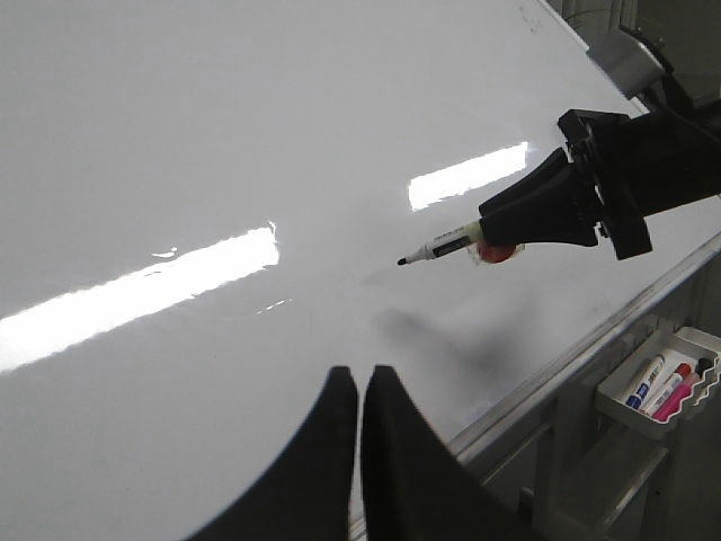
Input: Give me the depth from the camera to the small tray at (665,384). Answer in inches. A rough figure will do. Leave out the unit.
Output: 28
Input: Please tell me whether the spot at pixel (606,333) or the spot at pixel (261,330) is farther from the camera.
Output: spot at pixel (606,333)
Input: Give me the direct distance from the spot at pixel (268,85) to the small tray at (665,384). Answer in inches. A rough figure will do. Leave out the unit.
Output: 24
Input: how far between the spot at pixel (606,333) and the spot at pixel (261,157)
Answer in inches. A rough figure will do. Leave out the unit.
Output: 15
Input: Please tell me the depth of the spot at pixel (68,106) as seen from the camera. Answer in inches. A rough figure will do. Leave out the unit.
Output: 17
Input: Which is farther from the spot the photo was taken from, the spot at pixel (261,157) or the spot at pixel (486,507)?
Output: spot at pixel (261,157)
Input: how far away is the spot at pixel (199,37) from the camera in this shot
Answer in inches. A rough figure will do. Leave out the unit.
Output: 20
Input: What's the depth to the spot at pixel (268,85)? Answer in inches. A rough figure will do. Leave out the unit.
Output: 21
